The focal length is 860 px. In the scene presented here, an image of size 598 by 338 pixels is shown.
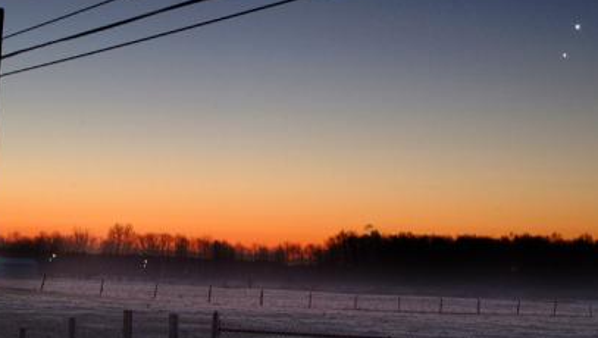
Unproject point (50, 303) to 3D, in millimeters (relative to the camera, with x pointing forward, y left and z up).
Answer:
(64033, 18810, -10195)

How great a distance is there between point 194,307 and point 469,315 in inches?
885

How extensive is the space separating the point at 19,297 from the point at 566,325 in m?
43.5

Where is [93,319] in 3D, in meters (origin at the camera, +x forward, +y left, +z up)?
(49.28, 11.96, -8.77)

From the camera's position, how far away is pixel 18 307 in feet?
190

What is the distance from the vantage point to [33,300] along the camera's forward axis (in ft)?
222

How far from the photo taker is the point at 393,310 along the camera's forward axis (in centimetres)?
7247

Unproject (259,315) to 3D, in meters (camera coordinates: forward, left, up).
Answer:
(57.67, 2.68, -9.85)

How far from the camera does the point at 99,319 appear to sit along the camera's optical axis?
1949 inches

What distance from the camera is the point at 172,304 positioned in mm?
68315

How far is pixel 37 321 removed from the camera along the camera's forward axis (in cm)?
4692

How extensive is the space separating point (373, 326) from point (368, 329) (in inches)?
105

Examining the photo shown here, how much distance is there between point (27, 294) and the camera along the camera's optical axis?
7680cm

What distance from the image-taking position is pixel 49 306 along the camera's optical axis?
2379 inches

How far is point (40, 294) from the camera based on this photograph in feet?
253

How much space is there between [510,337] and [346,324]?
9.80 meters

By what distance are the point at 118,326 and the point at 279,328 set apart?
28.5 feet
